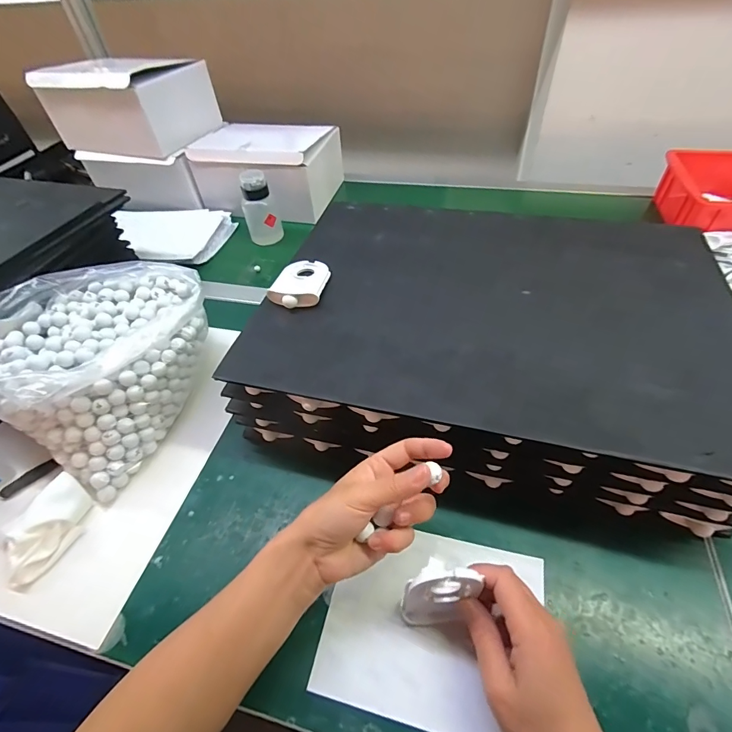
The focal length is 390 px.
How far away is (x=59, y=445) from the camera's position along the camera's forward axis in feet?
1.296

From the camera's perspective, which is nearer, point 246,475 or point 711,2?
point 246,475

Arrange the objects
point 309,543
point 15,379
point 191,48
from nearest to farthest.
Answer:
point 309,543 → point 15,379 → point 191,48

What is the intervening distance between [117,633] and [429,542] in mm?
272

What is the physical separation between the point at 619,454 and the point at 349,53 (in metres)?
1.686

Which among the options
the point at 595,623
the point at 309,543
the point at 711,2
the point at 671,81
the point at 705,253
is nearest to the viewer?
the point at 309,543

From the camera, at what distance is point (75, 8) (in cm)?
74.1

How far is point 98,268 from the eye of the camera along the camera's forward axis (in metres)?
0.464

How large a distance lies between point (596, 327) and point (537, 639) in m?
0.273

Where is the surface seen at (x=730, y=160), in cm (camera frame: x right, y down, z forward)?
(64.2, -36.3, 69.4)

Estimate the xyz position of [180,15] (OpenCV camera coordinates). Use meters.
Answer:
(-0.632, -1.197, 1.345)

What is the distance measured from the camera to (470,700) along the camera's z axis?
11.04 inches

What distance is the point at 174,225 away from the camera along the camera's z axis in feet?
2.542

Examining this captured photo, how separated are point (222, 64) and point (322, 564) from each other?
183.3 cm

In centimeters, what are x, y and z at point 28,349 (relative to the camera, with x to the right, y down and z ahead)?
(-35.5, -1.8, 41.3)

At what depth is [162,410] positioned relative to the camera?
1.427 feet

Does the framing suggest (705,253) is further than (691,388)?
Yes

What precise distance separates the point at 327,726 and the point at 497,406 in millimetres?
268

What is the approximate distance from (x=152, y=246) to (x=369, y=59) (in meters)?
1.217

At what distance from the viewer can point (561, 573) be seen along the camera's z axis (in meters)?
0.340

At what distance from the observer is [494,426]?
32.3cm

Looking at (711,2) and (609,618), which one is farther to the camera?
(711,2)

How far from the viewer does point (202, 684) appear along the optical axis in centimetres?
25.5
